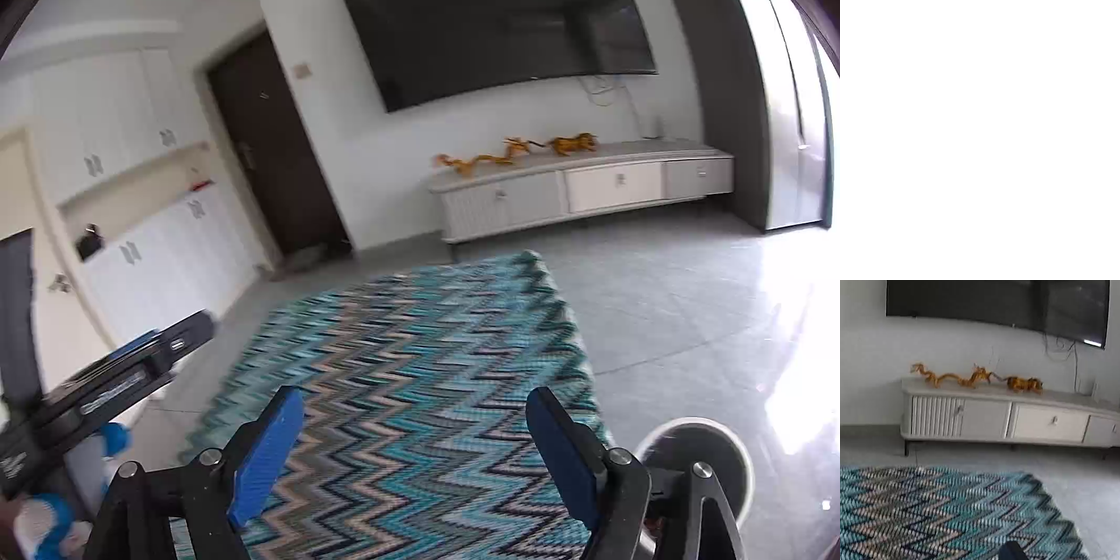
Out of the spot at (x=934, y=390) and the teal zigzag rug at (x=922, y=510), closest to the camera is the teal zigzag rug at (x=922, y=510).
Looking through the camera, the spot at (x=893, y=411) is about 6 ft away.
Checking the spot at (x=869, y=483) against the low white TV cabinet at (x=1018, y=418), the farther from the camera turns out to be the low white TV cabinet at (x=1018, y=418).
